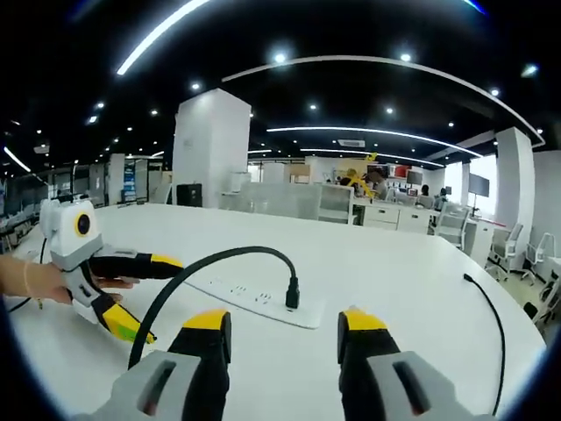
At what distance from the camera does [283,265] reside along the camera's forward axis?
14.18 inches

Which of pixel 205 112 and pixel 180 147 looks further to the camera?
pixel 180 147

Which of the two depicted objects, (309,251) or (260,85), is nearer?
(309,251)

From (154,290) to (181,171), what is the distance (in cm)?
317.3

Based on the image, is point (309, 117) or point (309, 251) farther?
point (309, 117)

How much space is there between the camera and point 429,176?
16.295ft

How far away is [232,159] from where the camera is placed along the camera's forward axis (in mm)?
3041

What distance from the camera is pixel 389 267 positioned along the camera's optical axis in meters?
0.349

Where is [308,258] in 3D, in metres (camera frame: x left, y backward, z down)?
(-0.058, -0.398, 0.078)

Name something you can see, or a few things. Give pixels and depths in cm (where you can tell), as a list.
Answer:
- strip [250, 296]: 24.6 cm
- cable [162, 298]
- plug [292, 296]: 21.8 cm

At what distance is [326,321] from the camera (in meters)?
0.201

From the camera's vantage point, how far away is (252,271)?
0.331 m

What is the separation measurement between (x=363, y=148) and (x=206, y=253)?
600.8 centimetres

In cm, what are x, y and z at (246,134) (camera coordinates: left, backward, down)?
(69.5, -326.3, -170.6)

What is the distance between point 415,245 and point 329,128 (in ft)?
15.848

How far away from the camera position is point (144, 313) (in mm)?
170

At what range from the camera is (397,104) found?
2.721 metres

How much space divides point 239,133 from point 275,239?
10.316 feet
